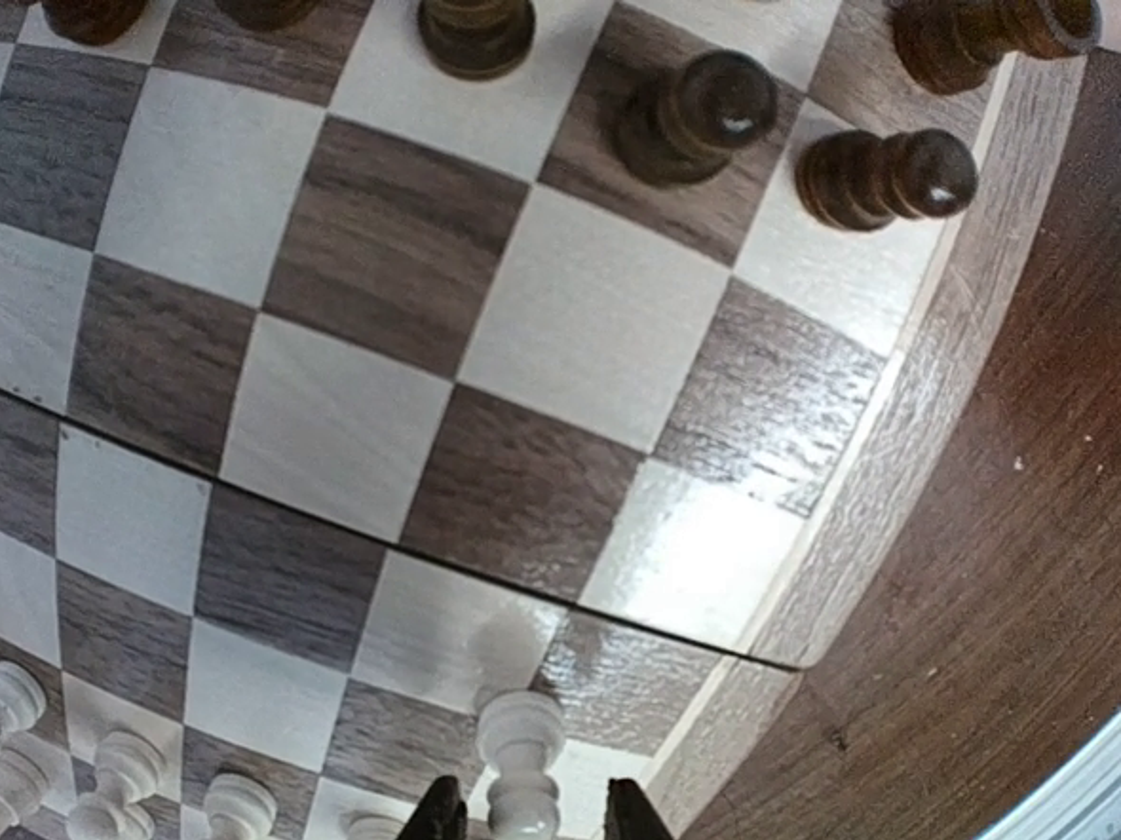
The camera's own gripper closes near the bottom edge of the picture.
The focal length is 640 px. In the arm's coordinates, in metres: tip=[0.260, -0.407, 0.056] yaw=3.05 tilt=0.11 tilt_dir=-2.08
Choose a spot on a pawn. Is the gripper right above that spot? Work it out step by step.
Pawn: at (861, 179)
Spot straight below the gripper: (537, 807)
Offset right in the image ≈ 0.041 m
Offset up in the image ≈ 0.094 m
Image right, in the arm's axes = (cos(yaw), sin(yaw)) = (cos(3.05), sin(3.05)) = (-0.996, 0.091)
Image up, in the arm's axes = (-sin(yaw), cos(yaw)) = (-0.091, -0.996)
Move = offset right · image right + offset up · image up = 0.041 · (-0.996, 0.091) + 0.094 · (-0.091, -0.996) = (-0.049, -0.090) m
New position = tip + move = (0.260, -0.407) + (-0.049, -0.090) = (0.211, -0.497) m
Length of the move = √((-0.049)² + (-0.090)²) = 0.102 m
Lined up (within 0.02 m)? 0.102 ≥ 0.02, so no
